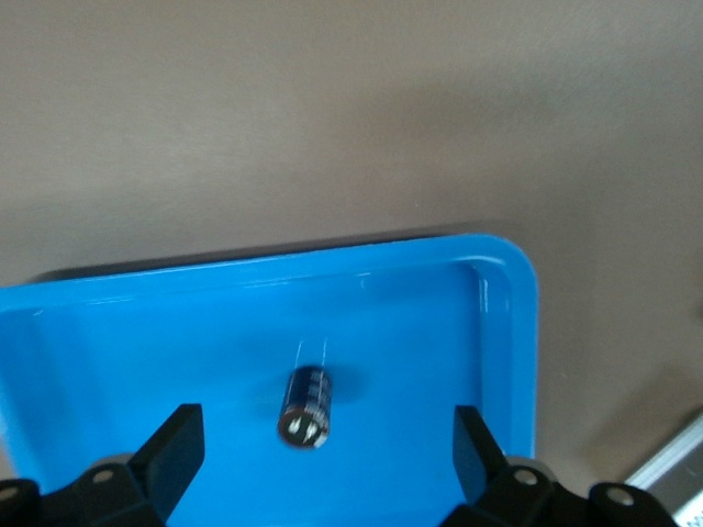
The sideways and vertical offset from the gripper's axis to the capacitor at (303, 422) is 1.8 cm left and 3.0 cm down.
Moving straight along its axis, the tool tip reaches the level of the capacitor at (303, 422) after 7.1 cm.
